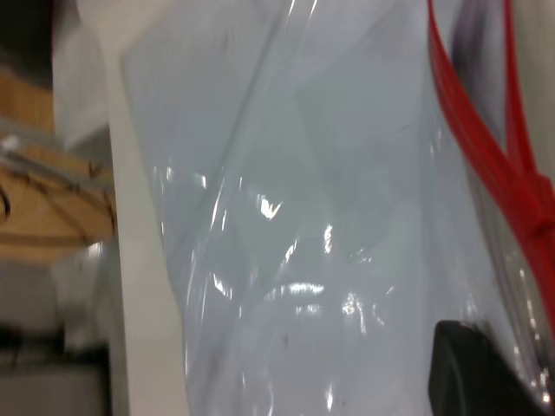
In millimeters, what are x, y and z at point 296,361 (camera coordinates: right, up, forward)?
(9, -59, 207)

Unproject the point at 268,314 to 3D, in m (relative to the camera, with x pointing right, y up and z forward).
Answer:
(-0.002, -0.043, 0.221)

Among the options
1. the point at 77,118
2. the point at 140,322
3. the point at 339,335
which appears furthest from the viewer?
the point at 77,118

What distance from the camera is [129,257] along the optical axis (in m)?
0.306

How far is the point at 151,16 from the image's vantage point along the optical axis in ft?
1.177

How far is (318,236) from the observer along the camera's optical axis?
21.4 centimetres

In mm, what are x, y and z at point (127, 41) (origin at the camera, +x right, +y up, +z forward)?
(-101, 119, 369)

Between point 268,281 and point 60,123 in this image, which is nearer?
point 268,281

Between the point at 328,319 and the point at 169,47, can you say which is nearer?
the point at 328,319

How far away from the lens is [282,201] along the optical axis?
231 mm

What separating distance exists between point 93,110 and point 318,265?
0.647m

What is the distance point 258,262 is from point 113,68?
0.217 m

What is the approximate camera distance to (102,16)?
0.389 metres

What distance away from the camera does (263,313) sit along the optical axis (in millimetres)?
223

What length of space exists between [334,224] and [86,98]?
0.669m

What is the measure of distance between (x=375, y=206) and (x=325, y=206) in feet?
0.071

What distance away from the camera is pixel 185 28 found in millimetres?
335

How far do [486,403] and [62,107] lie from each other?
0.835 m

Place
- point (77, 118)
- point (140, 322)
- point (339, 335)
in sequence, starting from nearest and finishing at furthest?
point (339, 335) → point (140, 322) → point (77, 118)

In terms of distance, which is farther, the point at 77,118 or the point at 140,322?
the point at 77,118

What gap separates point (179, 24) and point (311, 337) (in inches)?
9.02

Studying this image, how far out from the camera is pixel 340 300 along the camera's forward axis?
0.202 metres

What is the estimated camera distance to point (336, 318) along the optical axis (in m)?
0.200
